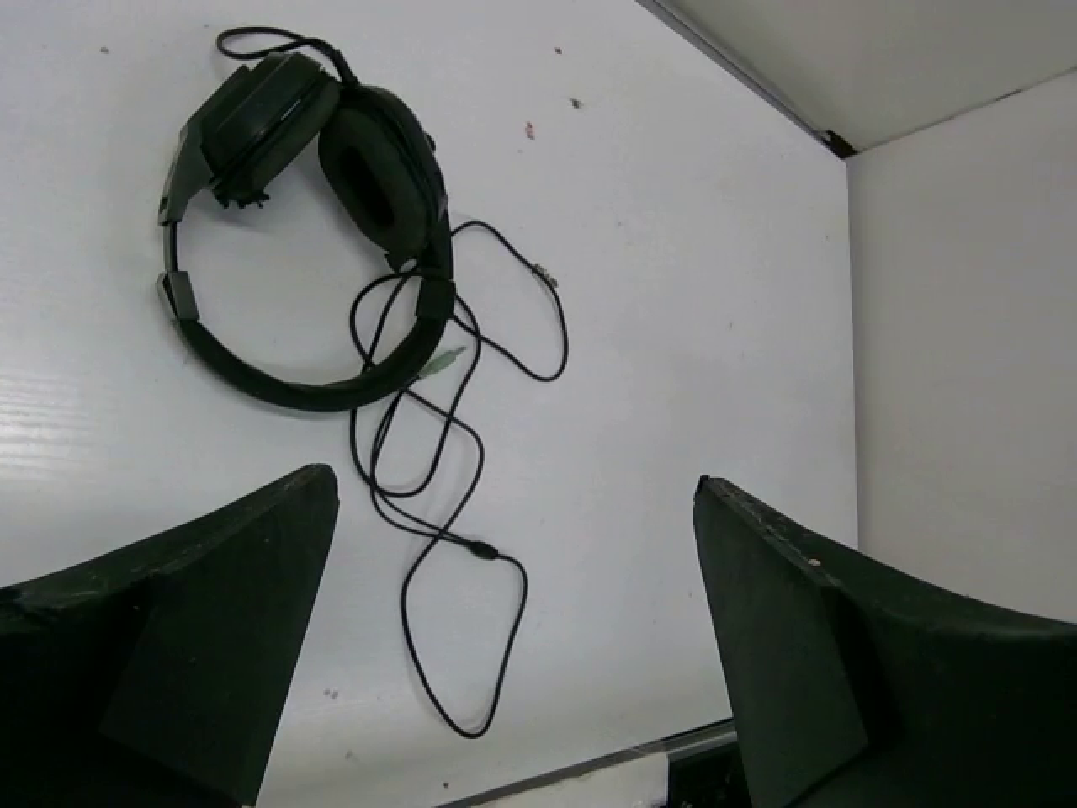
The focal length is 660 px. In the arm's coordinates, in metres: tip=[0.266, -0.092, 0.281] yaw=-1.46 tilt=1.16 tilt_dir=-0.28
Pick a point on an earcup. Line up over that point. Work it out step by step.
Earcup: pixel (376, 155)
Spot straight below the gripper: (197, 486)
Offset right in the picture ≈ 0.055 m
Offset up in the picture ≈ 0.175 m
Picture right, in the arm's axes = (cos(yaw), sin(yaw)) = (cos(-1.46), sin(-1.46)) = (0.111, -0.994)
Picture up, in the arm's axes = (-sin(yaw), cos(yaw)) = (0.994, 0.111)
Move = offset right × picture right + offset up × picture up = 0.055 × (0.111, -0.994) + 0.175 × (0.994, 0.111) = (0.180, -0.035) m
Goal = tip + move = (0.266, -0.092) + (0.180, -0.035) = (0.446, -0.127) m
Distance to move = √(0.180² + (-0.035)²) = 0.183 m
Lined up to begin with (within 0.02 m)? 0.183 ≥ 0.02, so no
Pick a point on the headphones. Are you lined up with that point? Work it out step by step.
Headphones: pixel (263, 116)
Spot straight below the gripper: (197, 486)
Offset right in the picture ≈ -0.002 m
Offset up in the picture ≈ 0.178 m
Picture right, in the arm's axes = (cos(yaw), sin(yaw)) = (cos(-1.46), sin(-1.46)) = (0.111, -0.994)
Picture up, in the arm's axes = (-sin(yaw), cos(yaw)) = (0.994, 0.111)
Move = offset right × picture right + offset up × picture up = -0.002 × (0.111, -0.994) + 0.178 × (0.994, 0.111) = (0.177, 0.022) m
Goal = tip + move = (0.266, -0.092) + (0.177, 0.022) = (0.443, -0.070) m
Distance to move = √(0.177² + 0.022²) = 0.178 m
Lined up (within 0.02 m)? 0.178 ≥ 0.02, so no
